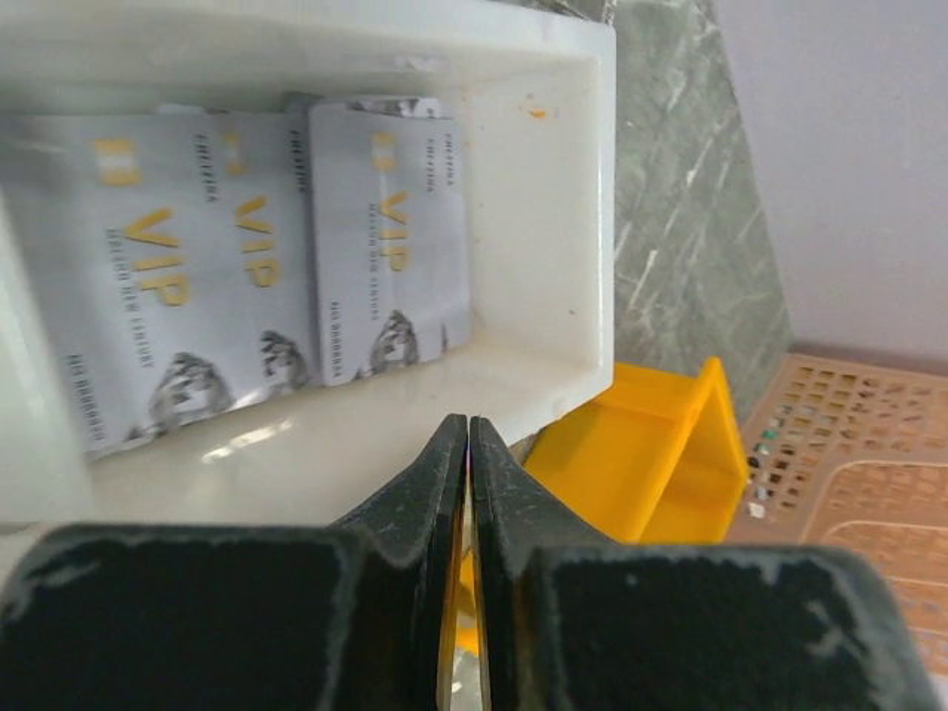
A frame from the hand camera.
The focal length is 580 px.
(1) Along the tool's pointing axis, how far past the tip is the white bin at x=563, y=222?
Options: 5.6 centimeters | 8.1 centimeters | 11.8 centimeters
Solution: 8.1 centimeters
(2) how much to nudge the hand left or right for the white bin at x=563, y=222
Options: 2.9 centimeters to the right | 2.9 centimeters to the left
Solution: 2.9 centimeters to the right
